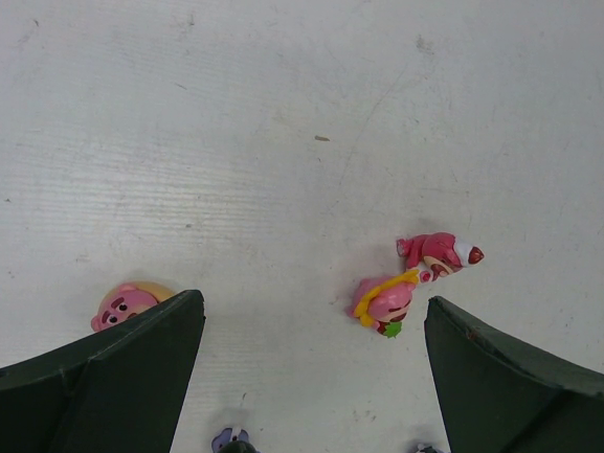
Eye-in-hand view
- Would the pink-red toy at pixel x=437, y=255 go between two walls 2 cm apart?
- no
